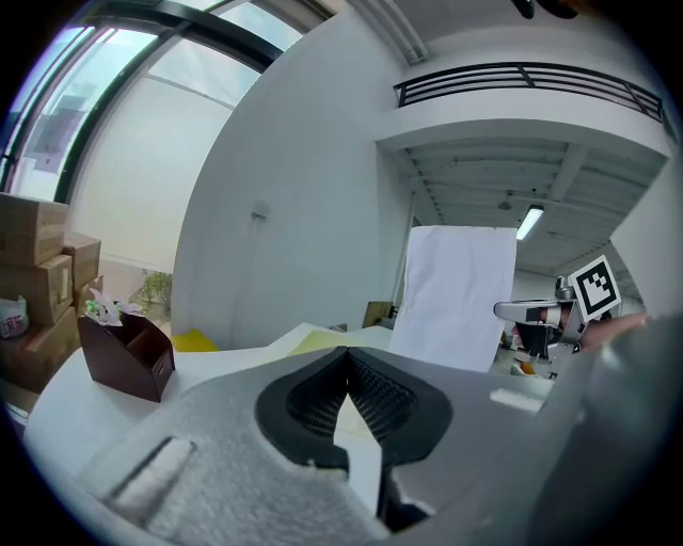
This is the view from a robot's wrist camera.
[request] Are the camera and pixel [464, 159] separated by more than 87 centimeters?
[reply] Yes.
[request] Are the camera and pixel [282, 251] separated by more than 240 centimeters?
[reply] No.
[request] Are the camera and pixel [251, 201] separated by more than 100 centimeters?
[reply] No.
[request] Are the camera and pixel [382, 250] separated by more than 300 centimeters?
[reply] No.
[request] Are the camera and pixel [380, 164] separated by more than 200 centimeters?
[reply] No.
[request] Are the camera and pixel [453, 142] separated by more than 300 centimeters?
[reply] No.
